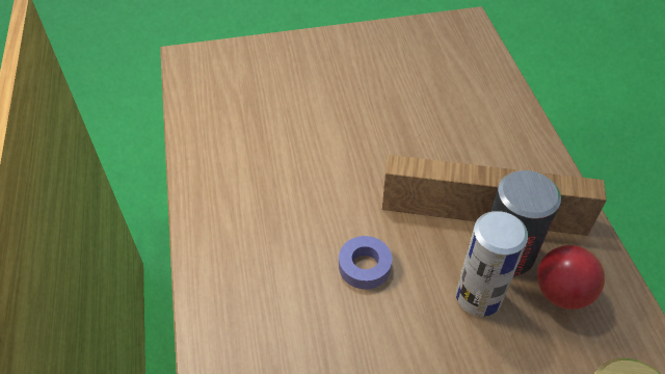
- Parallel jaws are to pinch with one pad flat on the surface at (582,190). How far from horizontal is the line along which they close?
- around 90 deg
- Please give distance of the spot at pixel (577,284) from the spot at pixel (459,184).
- around 17.1 cm
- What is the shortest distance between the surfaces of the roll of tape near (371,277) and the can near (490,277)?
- around 7.9 cm
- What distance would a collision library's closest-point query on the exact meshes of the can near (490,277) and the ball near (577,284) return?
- around 3.6 cm
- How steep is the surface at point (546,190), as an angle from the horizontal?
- around 0 deg
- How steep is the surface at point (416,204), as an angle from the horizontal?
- around 90 deg
